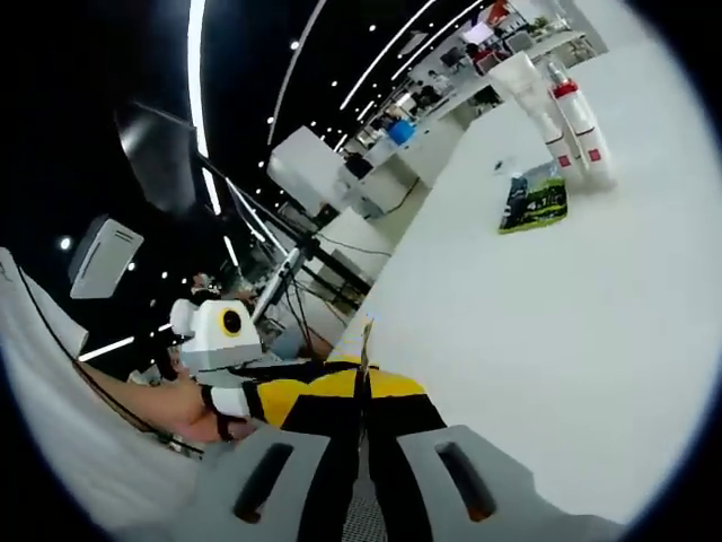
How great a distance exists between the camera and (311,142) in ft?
14.31

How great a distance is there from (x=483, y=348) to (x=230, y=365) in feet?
0.83

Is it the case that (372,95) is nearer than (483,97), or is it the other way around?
(483,97)

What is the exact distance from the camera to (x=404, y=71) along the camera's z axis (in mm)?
4224

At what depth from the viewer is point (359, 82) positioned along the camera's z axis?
13.434 ft

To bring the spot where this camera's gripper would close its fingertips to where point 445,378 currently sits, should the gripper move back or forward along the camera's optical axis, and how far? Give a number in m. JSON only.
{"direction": "forward", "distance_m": 0.101}

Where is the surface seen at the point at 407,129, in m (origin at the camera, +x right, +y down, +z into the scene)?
(0.569, -1.742, 2.651)

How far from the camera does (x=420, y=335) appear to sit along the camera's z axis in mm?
314

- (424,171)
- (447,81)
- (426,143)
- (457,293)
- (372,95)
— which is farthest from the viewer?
(372,95)

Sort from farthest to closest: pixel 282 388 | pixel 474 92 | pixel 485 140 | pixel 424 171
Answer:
1. pixel 424 171
2. pixel 474 92
3. pixel 485 140
4. pixel 282 388

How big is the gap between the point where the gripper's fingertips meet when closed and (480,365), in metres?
0.14

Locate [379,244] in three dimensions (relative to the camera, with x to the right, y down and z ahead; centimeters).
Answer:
(15.2, -20.0, 220.0)

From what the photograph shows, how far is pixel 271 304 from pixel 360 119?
5.80 m

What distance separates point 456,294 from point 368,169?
137.73 inches

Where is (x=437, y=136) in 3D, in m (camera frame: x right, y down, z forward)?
(0.832, -1.462, 2.311)

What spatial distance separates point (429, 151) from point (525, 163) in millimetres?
2516

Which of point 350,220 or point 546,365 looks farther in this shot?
point 350,220

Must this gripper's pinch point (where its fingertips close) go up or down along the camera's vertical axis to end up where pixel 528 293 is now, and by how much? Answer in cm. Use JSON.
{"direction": "up", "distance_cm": 2.7}

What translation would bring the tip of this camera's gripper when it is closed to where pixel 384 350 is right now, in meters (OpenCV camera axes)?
(0.021, 0.076, 0.228)

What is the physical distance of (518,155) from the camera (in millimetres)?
387

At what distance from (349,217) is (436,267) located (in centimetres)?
174.9

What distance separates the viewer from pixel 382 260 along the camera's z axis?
2208mm

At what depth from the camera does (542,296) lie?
19.1cm

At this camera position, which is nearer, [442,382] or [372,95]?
[442,382]

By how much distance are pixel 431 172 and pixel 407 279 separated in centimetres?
270.9

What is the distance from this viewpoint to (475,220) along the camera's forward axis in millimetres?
384

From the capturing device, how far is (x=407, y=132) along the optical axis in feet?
8.72
